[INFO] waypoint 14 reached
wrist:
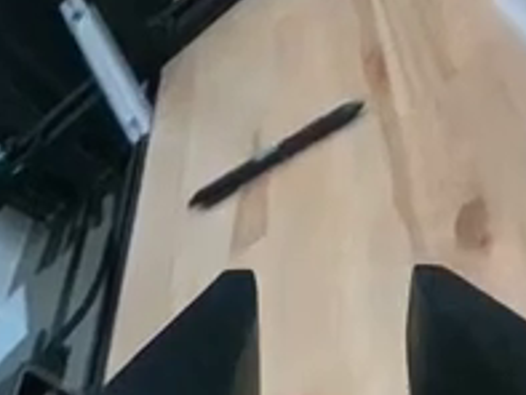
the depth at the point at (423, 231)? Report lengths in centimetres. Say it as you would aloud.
Thirty-nine centimetres.
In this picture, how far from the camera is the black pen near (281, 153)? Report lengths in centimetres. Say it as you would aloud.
Fifty-three centimetres.
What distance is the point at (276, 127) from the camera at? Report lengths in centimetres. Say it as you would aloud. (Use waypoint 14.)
Fifty-six centimetres.
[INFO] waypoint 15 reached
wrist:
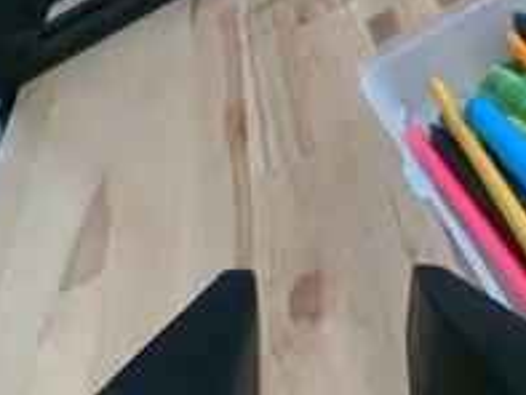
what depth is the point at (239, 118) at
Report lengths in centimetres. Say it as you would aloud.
Fifty-three centimetres.
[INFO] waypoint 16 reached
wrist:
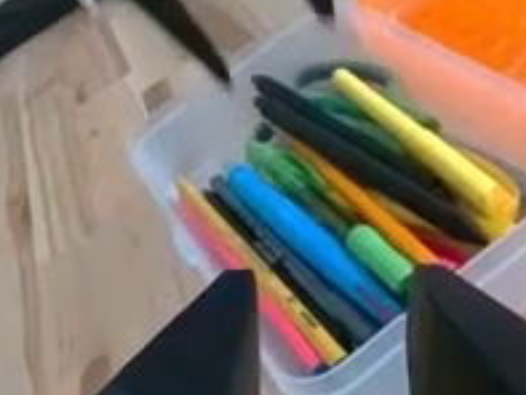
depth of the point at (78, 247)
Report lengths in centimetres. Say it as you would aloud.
Forty-five centimetres.
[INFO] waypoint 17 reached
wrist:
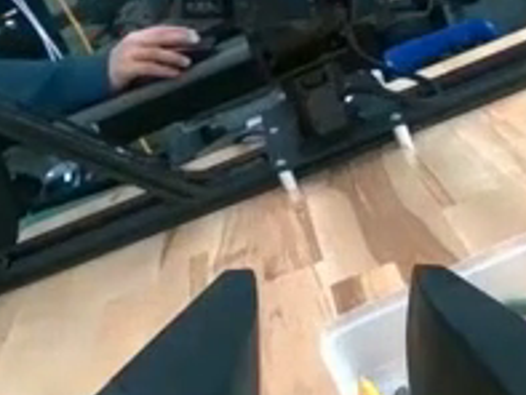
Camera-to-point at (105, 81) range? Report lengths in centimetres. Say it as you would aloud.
One hundred fifteen centimetres.
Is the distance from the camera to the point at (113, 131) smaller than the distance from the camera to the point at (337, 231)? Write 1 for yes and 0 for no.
0
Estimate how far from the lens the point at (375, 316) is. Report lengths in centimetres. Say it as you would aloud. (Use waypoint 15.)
Thirty-five centimetres.
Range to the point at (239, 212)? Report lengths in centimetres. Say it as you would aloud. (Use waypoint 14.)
Fifty-three centimetres.
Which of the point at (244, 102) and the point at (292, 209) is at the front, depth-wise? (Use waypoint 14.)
The point at (292, 209).
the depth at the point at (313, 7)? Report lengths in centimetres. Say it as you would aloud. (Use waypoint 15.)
Sixty centimetres.
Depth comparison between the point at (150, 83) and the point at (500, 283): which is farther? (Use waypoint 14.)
The point at (150, 83).
